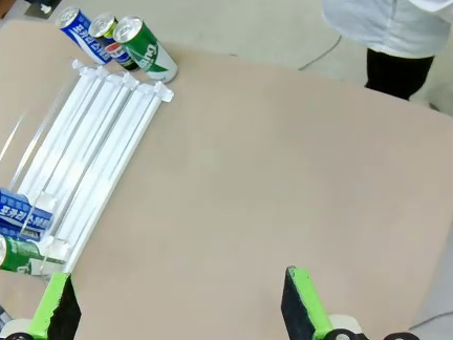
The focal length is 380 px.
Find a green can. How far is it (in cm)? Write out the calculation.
Pixel: (132, 34)
Opposite edges: (135, 60), (157, 40)
Span in the image = sqrt((157 - 135)^2 + (60 - 40)^2) = 30 px
Actual span ≈ 4.6 cm
Depth = focal length * actual span / span in the image = 380 * 4.6 / 30 = 58.3 cm
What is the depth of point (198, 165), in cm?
57.3
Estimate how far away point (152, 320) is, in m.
0.516
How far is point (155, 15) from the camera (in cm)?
203.8
